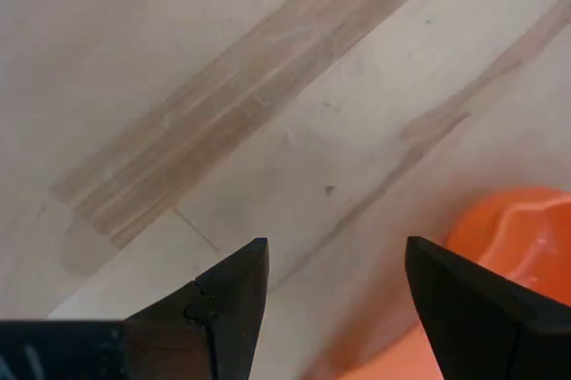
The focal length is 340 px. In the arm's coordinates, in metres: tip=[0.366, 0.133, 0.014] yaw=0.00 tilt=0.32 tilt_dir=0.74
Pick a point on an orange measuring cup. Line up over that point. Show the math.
Orange measuring cup: at (553, 238)
Where the gripper would land: (320, 236)
Offset right in the image ≈ 0.086 m
Offset up in the image ≈ -0.002 m
Image right, in the arm's axes = (cos(yaw), sin(yaw)) = (cos(0.00), sin(0.00)) = (1.000, 0.000)
Image up, in the arm's axes = (-sin(yaw), cos(yaw)) = (0.000, 1.000)
Move = offset right × image right + offset up × image up = 0.086 × (1.000, 0.000) + (-0.002) × (0.000, 1.000) = (0.086, -0.002) m
New position = tip + move = (0.366, 0.133) + (0.086, -0.002) = (0.452, 0.131) m
Length of the move = √(0.086² + (-0.002)²) = 0.086 m
Already lined up (within 0.02 m)? 0.086 ≥ 0.02, so no
